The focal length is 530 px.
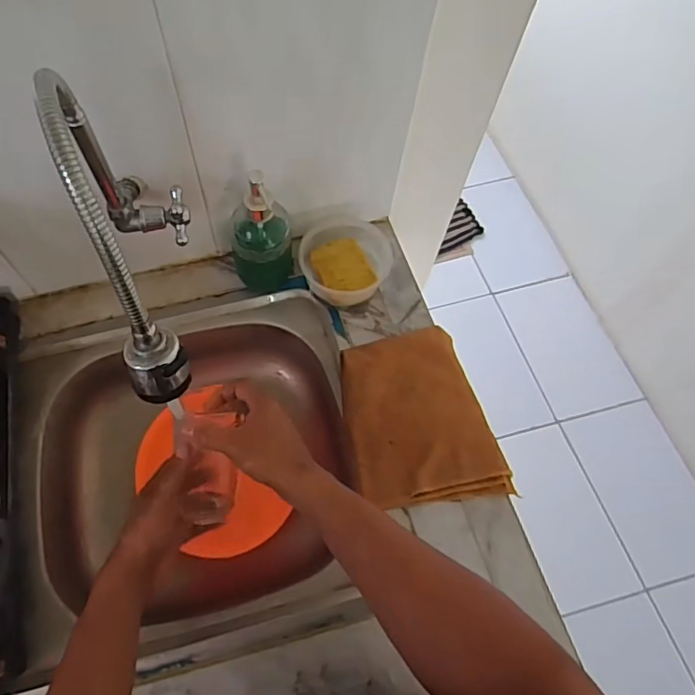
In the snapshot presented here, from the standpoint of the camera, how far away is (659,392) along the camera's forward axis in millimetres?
1539

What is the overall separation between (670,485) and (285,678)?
134.4 centimetres

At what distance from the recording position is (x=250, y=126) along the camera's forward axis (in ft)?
1.745

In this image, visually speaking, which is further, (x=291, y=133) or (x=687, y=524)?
(x=687, y=524)

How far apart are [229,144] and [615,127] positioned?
4.110ft

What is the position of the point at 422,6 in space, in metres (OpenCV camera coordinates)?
(0.066, -0.309, 0.464)

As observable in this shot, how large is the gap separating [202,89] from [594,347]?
1497mm

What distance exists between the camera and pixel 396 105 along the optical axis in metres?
0.575

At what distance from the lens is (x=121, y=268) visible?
0.343 metres

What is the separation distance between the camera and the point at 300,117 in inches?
21.14

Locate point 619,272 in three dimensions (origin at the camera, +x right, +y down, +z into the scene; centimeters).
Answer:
(73.5, -21.6, 155.9)

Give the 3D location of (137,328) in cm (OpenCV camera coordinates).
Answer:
(-15.9, -1.5, 38.6)

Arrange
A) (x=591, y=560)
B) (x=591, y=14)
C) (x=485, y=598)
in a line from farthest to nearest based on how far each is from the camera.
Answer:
(x=591, y=560) → (x=591, y=14) → (x=485, y=598)

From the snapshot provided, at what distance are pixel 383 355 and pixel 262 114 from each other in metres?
0.314

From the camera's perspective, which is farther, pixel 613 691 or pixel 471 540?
pixel 613 691

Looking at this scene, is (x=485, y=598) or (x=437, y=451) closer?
(x=485, y=598)

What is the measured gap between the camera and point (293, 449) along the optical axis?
49.2 cm

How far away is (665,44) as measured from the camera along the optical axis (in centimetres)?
120.5

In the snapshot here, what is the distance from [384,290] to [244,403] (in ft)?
0.933

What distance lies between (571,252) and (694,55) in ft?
2.130

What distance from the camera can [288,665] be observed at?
55.0cm

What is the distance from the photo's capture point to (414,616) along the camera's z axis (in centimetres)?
40.8

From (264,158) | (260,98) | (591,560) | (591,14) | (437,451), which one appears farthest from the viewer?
(591,560)
